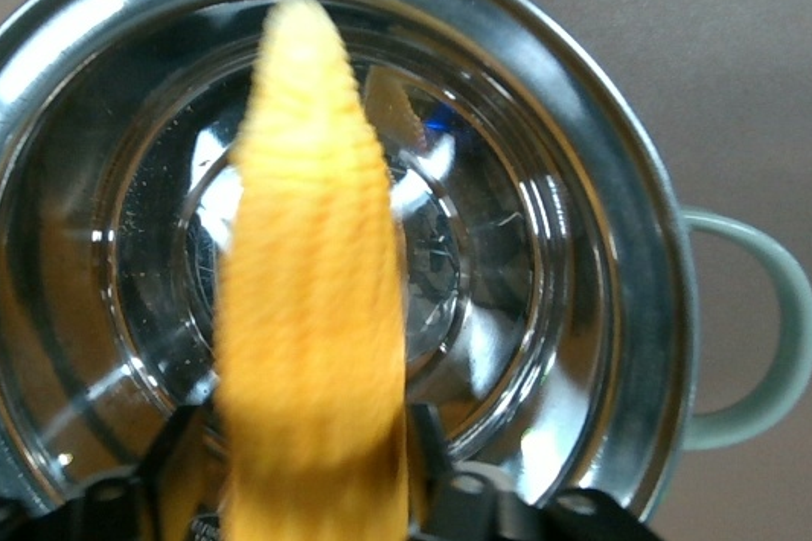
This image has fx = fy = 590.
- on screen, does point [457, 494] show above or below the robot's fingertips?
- below
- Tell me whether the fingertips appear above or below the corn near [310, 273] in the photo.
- below
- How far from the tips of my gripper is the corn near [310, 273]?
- 4.3 centimeters
